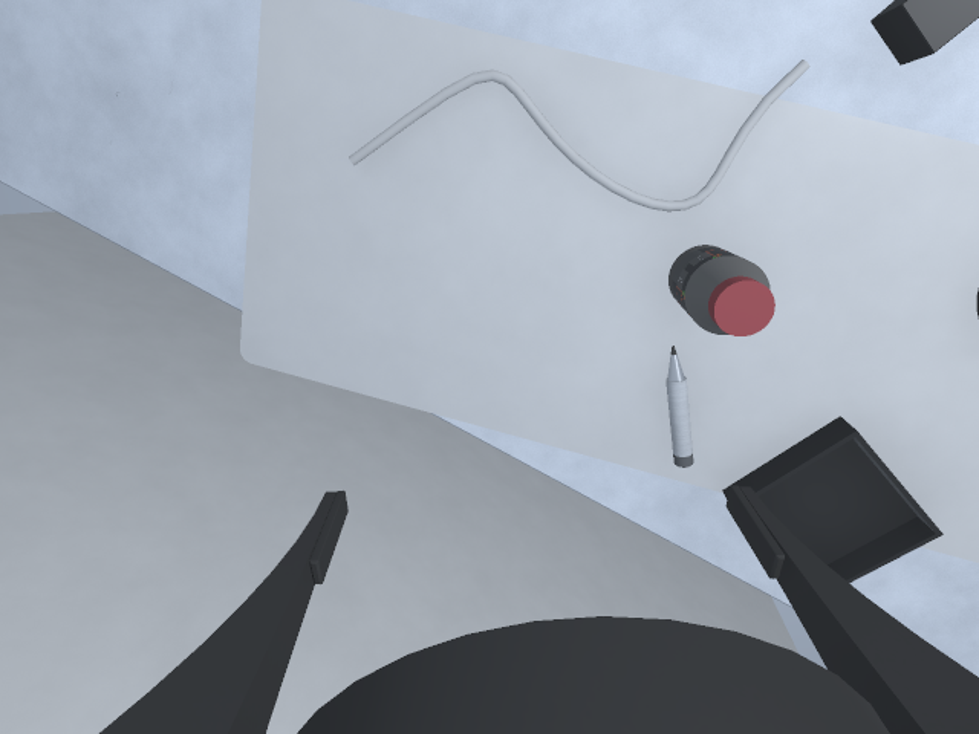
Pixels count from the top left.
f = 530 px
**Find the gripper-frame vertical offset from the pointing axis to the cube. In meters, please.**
0.121 m up

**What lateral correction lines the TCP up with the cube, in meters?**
0.218 m right

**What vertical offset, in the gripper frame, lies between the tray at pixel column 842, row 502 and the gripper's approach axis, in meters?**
0.186 m down

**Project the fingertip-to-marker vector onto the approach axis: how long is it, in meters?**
0.238 m

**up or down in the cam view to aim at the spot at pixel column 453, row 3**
up

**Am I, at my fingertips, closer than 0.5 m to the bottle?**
yes

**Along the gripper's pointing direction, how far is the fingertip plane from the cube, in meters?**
0.233 m

